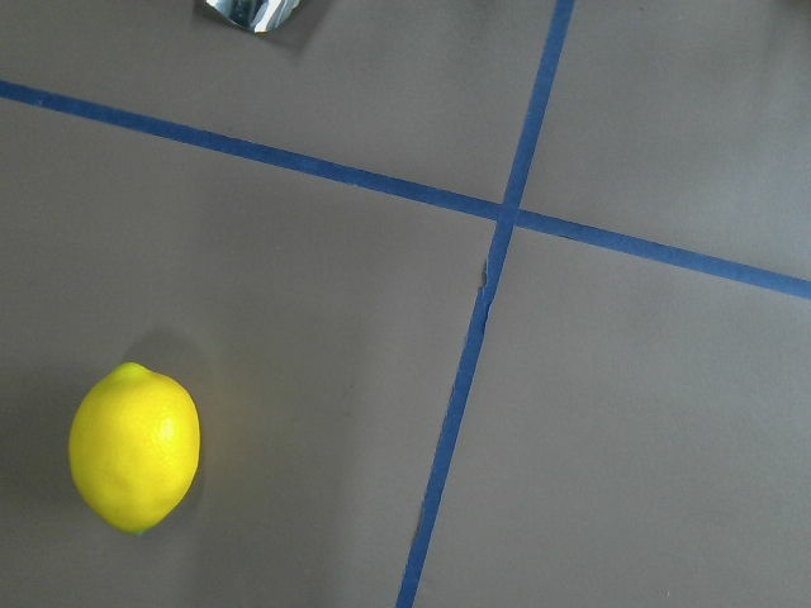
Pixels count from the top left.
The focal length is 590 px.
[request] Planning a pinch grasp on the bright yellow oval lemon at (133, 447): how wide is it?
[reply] Roughly 7.4 cm
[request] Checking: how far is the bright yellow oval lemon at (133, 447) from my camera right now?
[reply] Roughly 29.8 cm
